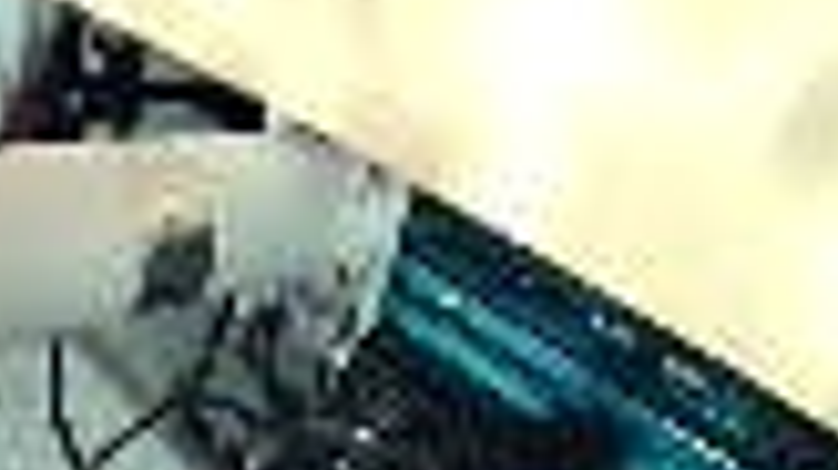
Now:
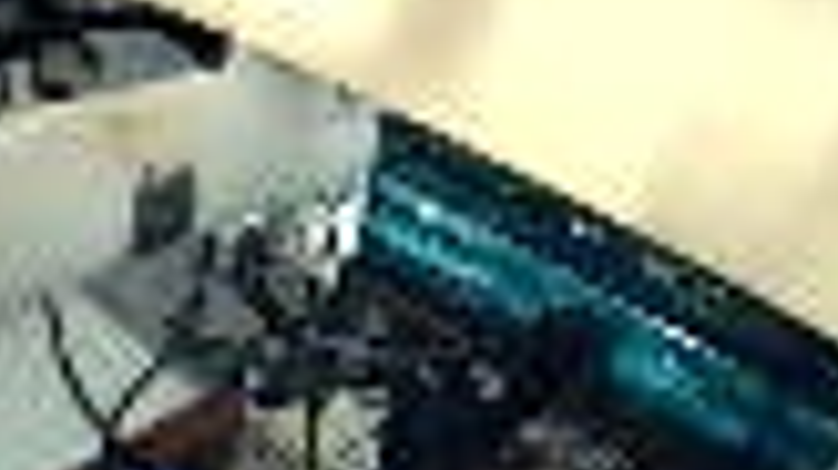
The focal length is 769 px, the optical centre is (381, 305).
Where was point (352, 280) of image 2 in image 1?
[365, 364]
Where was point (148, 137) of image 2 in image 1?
[170, 188]
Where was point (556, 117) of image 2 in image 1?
[595, 209]
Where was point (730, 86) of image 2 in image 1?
[776, 188]
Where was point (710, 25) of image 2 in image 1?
[759, 123]
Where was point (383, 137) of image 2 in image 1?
[412, 217]
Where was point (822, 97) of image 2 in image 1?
out of view
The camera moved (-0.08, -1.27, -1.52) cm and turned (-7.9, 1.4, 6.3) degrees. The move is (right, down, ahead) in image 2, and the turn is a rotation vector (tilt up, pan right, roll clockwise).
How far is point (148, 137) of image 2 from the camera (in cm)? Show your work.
Match in image 1: (170, 188)
Lens distortion: too large to triangulate
Estimated depth ≈ 39.4 cm
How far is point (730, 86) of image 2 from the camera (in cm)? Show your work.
Match in image 1: (776, 188)
Lens distortion: too large to triangulate
Estimated depth ≈ 29.3 cm
